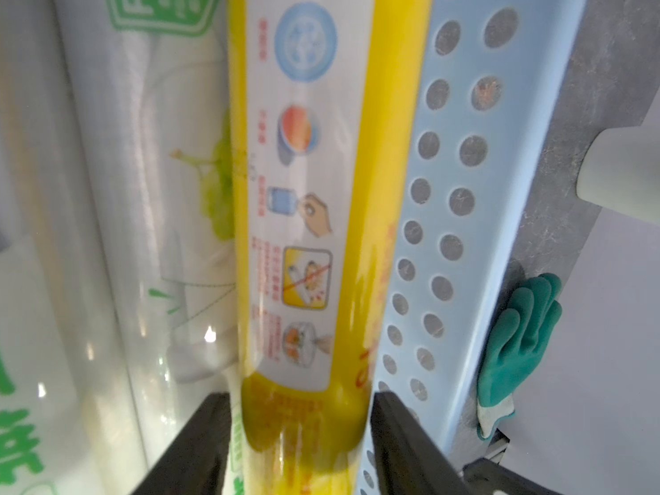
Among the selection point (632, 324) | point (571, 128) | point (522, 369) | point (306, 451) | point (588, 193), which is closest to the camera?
point (306, 451)

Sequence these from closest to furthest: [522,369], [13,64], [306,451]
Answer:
[13,64] → [306,451] → [522,369]

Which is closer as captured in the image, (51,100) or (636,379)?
(51,100)

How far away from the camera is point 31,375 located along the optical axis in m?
0.061

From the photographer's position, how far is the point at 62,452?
71 mm

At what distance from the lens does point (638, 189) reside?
290 mm

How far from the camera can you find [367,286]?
0.219 feet

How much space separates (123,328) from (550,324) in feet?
1.354

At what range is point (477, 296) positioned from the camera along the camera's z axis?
98mm

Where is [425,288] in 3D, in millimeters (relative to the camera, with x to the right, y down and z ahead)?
(32, 13, 109)

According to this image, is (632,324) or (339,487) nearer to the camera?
(339,487)

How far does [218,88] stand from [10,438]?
9.0cm

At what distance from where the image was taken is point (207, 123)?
0.213 ft

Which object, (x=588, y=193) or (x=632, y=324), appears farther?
(x=632, y=324)

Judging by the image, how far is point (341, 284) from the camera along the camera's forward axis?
6.3 centimetres

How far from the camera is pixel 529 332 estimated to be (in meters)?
0.328

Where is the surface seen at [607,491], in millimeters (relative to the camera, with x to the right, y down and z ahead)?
(368, 307, 457)

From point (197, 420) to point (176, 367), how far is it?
0.049ft

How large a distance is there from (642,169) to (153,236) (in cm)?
38.0

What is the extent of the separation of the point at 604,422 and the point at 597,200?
0.990 ft

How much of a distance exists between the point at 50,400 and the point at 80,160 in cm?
5.5

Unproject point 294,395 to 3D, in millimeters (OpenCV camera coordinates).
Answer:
(-9, 34, 73)

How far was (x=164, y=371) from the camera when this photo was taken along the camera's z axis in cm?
8.2
